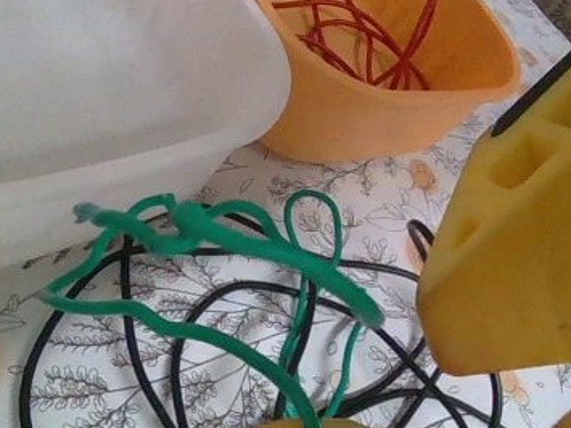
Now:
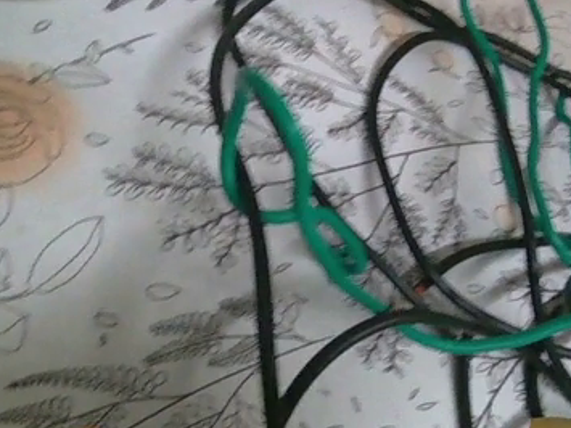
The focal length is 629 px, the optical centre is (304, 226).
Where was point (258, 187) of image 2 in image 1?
[139, 387]
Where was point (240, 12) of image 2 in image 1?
[123, 254]
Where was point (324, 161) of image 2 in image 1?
[190, 359]
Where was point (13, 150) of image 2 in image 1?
out of view
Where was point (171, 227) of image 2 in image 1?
out of view
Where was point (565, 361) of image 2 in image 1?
out of view
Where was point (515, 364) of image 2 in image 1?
out of view
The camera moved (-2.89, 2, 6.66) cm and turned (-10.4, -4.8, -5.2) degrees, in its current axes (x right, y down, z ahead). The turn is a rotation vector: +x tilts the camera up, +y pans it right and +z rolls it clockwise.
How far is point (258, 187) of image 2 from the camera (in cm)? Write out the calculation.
Same point in image 1: (139, 387)
Lens distortion: small
Without the rotation = (139, 387) rotated by (10.4, 4.8, 5.2) degrees = (190, 255)
Shift in x = 190 - 258 = -68 px
Pixels from centre = 190 - 304 = -114 px
Depth = (focal length * move right - pixels from centre * move ahead) / shift = (629 * (-2.89) - (-114) * 6.66) / (-68) = (-1817.81 - (-759.24)) / (-68) = -1058.57 / (-68) = 15.6 cm
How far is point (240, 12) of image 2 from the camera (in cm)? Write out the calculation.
Same point in image 1: (123, 254)
Lens distortion: small
Without the rotation = (123, 254) rotated by (10.4, 4.8, 5.2) degrees = (181, 126)
Shift in y = 126 - 12 = 114 px
Pixels from centre = 126 - 226 = -100 px
Depth = (focal length * move down - pixels from centre * move ahead) / shift = (629 * 2 - (-100) * 6.66) / 114 = (1258 - (-666)) / 114 = 1924 / 114 = 16.9 cm
